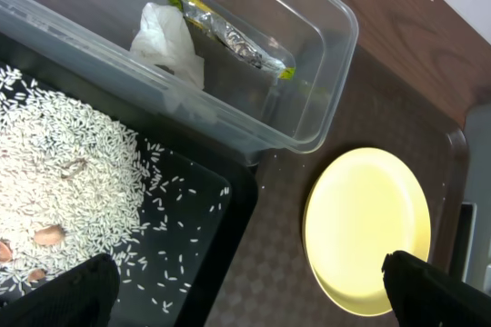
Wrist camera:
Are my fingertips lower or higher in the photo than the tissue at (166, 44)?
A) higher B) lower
B)
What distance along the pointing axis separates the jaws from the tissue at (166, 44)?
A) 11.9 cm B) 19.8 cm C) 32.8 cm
B)
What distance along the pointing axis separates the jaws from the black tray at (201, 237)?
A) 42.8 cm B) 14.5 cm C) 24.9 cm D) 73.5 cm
B)
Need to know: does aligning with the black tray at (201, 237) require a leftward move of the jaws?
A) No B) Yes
B)
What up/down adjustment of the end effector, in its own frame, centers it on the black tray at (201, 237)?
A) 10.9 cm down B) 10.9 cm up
A)
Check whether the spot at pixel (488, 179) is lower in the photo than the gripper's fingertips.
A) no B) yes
A)
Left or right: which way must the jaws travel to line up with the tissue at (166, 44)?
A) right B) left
B)
